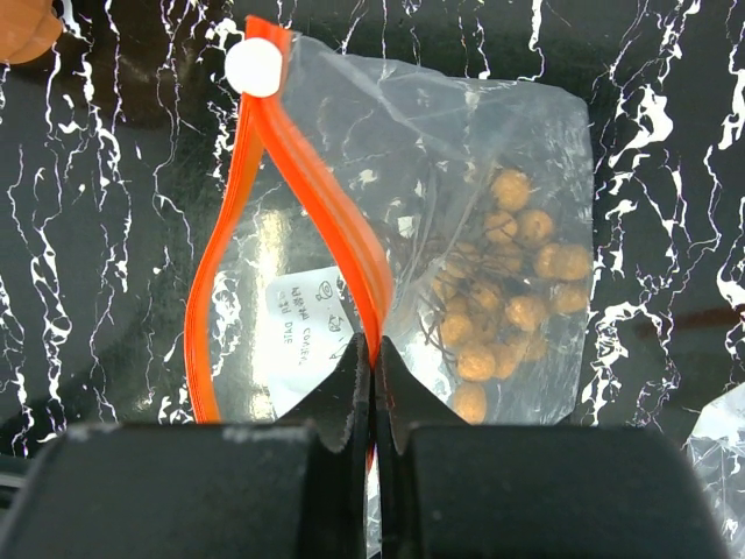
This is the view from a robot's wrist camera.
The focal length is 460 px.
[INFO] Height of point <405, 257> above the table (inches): 0.6
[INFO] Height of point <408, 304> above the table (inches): 0.7
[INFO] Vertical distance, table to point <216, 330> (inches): 0.0
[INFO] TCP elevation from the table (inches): 8.3
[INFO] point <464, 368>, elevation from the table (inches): 0.7
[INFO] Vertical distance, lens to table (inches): 13.9
